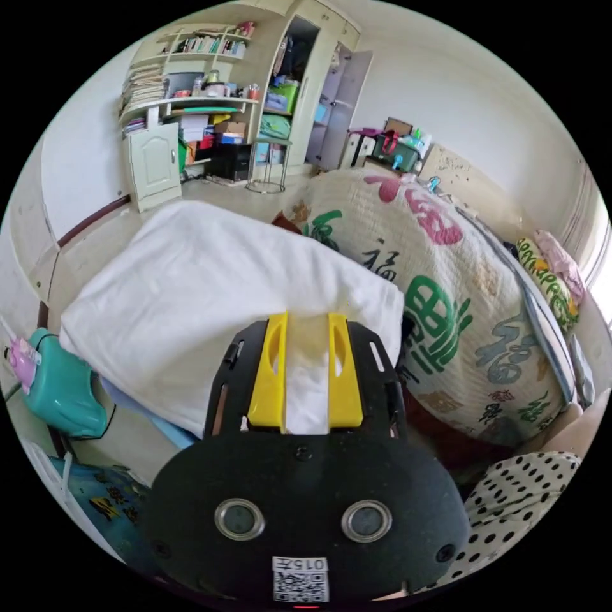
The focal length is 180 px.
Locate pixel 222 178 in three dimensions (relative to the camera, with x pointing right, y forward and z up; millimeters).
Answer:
(-1157, 1806, 1777)

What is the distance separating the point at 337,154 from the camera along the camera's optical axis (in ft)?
7.31

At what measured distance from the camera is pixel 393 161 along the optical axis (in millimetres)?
1773

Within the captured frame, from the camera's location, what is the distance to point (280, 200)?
1652mm

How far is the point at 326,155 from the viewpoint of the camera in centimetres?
234.5

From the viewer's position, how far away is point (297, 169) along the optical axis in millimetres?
2309

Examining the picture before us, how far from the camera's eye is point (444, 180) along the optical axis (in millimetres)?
1646

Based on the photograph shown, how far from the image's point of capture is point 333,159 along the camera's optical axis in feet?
7.60

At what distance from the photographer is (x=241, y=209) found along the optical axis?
55.27 inches

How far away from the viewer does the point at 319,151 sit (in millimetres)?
2341
